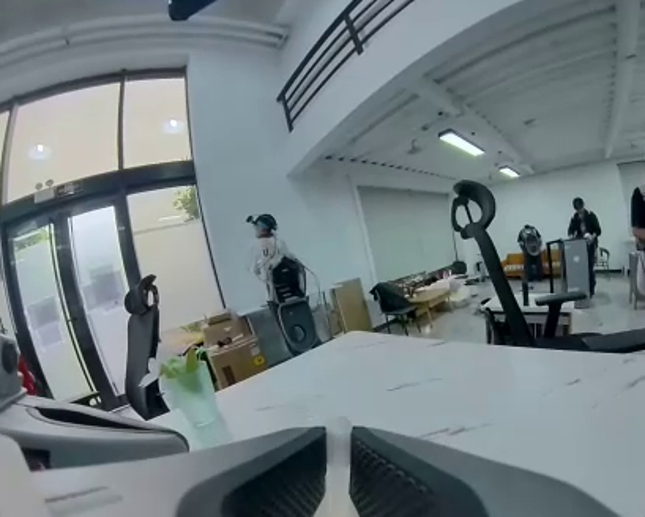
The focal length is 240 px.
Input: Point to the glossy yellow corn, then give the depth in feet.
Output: Not found.
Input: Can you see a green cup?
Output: Yes.
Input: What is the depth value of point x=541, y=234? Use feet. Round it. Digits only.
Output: 13
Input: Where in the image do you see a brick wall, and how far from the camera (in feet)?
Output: Brick wall not found.
